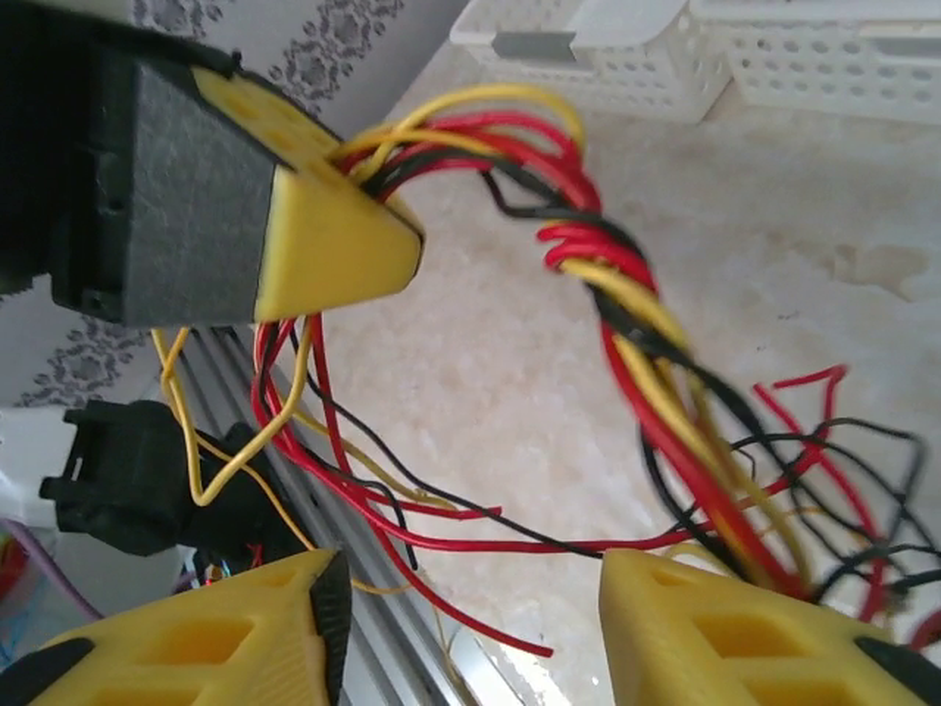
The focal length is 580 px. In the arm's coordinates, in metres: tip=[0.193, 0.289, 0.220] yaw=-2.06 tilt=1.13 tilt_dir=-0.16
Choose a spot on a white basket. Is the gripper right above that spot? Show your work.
White basket: at (638, 58)
Where the gripper would land: (759, 670)
Error right in the image ≈ 0.032 m (as if seen from straight overhead; perspective puts the point's pixel left of the landing spot)
Error up in the image ≈ 0.312 m
Image right, in the arm's axes = (cos(yaw), sin(yaw)) = (cos(-2.06), sin(-2.06)) = (-0.470, -0.883)
Image up, in the arm's axes = (-sin(yaw), cos(yaw)) = (0.883, -0.470)
Move = error right · image right + error up · image up = 0.032 · (-0.470, -0.883) + 0.312 · (0.883, -0.470) = (0.260, -0.175) m
Goal = tip + move = (0.193, 0.289) + (0.260, -0.175) = (0.453, 0.114) m
Distance to move = √(0.260² + (-0.175)²) = 0.313 m
Lined up (within 0.02 m)? 0.313 ≥ 0.02, so no
